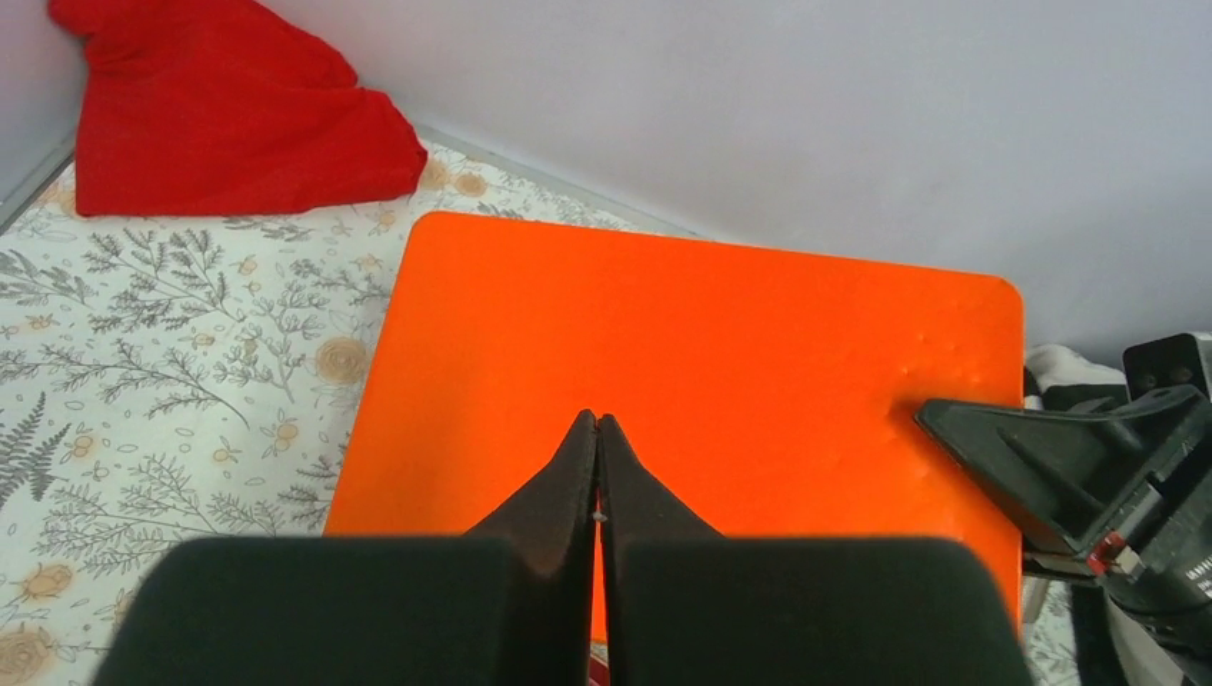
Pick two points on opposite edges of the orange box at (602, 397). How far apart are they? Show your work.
Physical size ≈ 25.7 cm
Edges: (372, 370), (927, 436)
Apparent size = √((927 − 372)² + (436 − 370)²) = 559 px
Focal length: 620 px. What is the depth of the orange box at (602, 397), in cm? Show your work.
Depth = focal length × physical size ÷ apparent size = 620 × 25.7 ÷ 559 = 28.5 cm
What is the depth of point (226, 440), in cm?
41.5
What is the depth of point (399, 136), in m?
0.550
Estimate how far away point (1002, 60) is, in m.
0.442
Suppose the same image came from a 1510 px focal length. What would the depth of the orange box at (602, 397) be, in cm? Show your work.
Depth = focal length × physical size ÷ apparent size = 1510 × 25.7 ÷ 559 = 69.4 cm
